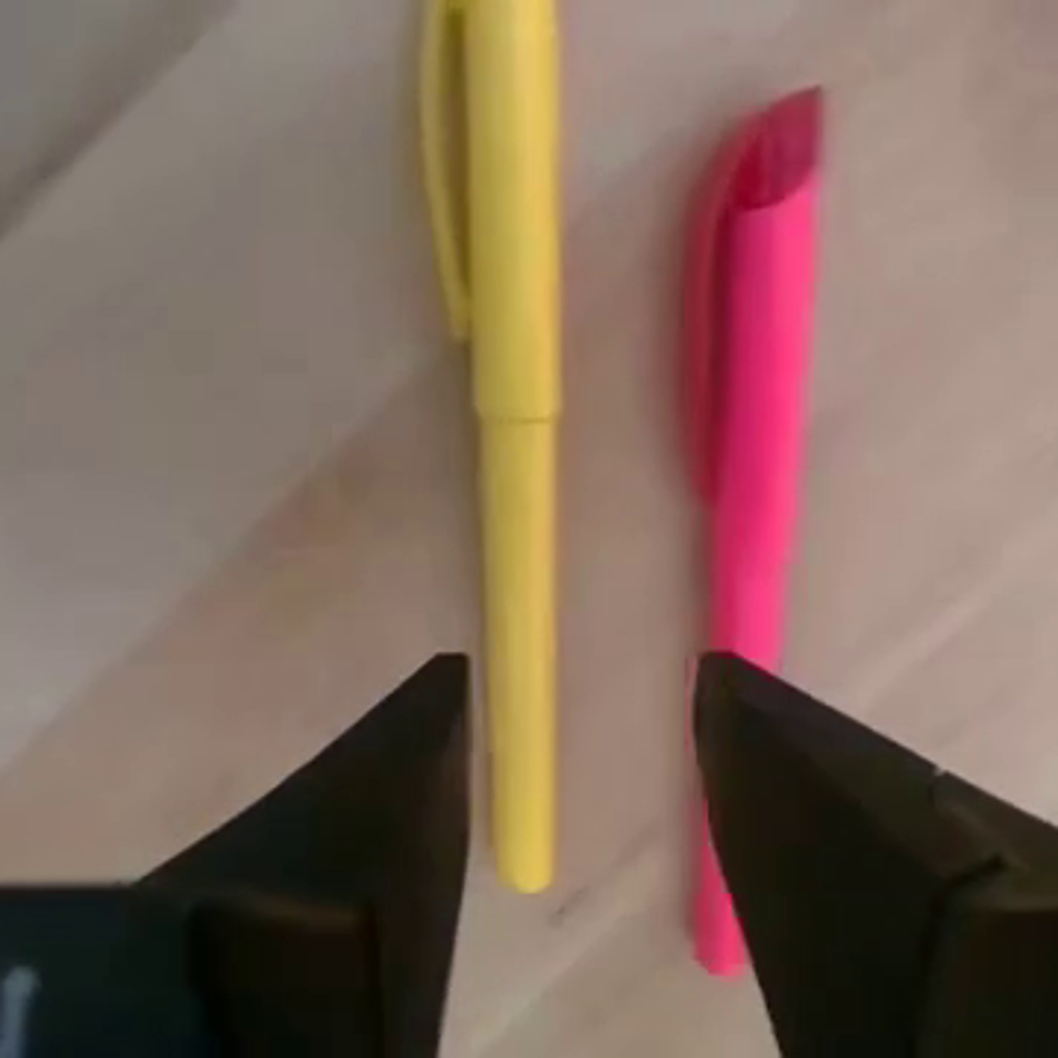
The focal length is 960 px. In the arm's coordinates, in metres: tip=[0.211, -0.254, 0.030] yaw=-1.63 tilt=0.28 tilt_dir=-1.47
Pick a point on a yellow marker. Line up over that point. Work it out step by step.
Yellow marker: at (504, 442)
Where the gripper would land: (528, 620)
Error right in the picture ≈ -0.003 m
Error up in the picture ≈ 0.025 m
Picture right, in the arm's axes = (cos(yaw), sin(yaw)) = (cos(-1.63), sin(-1.63)) = (-0.059, -0.998)
Picture up, in the arm's axes = (-sin(yaw), cos(yaw)) = (0.998, -0.059)
Move = error right × picture right + error up × picture up = -0.003 × (-0.059, -0.998) + 0.025 × (0.998, -0.059) = (0.025, 0.002) m
Goal = tip + move = (0.211, -0.254) + (0.025, 0.002) = (0.236, -0.252) m
Length of the move = √(0.025² + 0.002²) = 0.025 m
Lined up to begin with (within 0.02 m)? 0.025 ≥ 0.02, so no
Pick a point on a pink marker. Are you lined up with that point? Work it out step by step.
Pink marker: at (759, 504)
Where the gripper would land: (528, 620)
Error right in the picture ≈ 0.032 m
Error up in the picture ≈ 0.015 m
Picture right, in the arm's axes = (cos(yaw), sin(yaw)) = (cos(-1.63), sin(-1.63)) = (-0.059, -0.998)
Picture up, in the arm's axes = (-sin(yaw), cos(yaw)) = (0.998, -0.059)
Move = error right × picture right + error up × picture up = 0.032 × (-0.059, -0.998) + 0.015 × (0.998, -0.059) = (0.013, -0.033) m
Goal = tip + move = (0.211, -0.254) + (0.013, -0.033) = (0.224, -0.287) m
Length of the move = √(0.013² + (-0.033)²) = 0.035 m
Lined up (within 0.02 m)? 0.035 ≥ 0.02, so no
